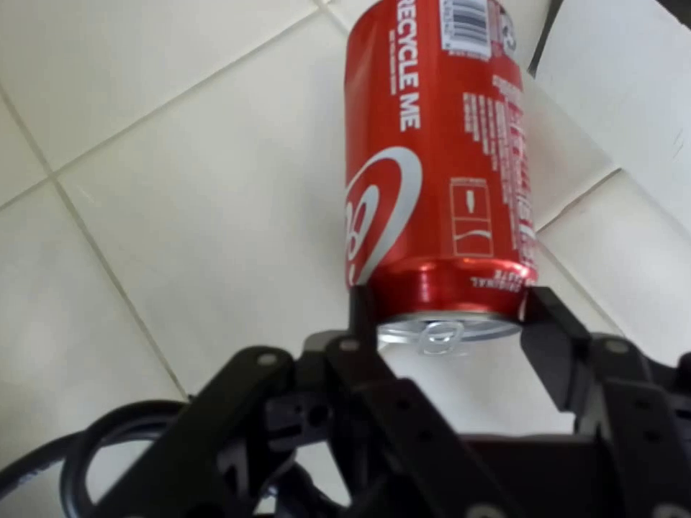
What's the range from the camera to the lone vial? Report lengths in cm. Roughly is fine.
I don't see a lone vial.
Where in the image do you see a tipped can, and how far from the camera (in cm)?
x=439, y=158, 16 centimeters
